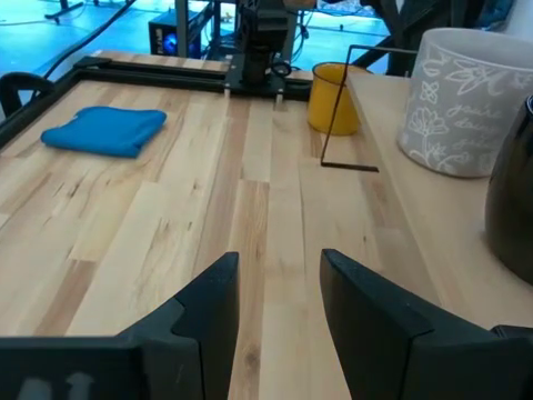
how far forward along the tool axis is the mug at pixel (480, 70) relative to the finger tips
A. 16.4 cm
B. 24.7 cm
C. 10.9 cm
Answer:
A.
Need to align with the mug at pixel (480, 70): what's my horizontal and vertical correction?
A. left by 15.0 cm, then up by 5.8 cm
B. right by 15.0 cm, then down by 5.8 cm
C. left by 15.0 cm, then down by 5.8 cm
D. right by 15.0 cm, then up by 5.8 cm
Answer:
D.
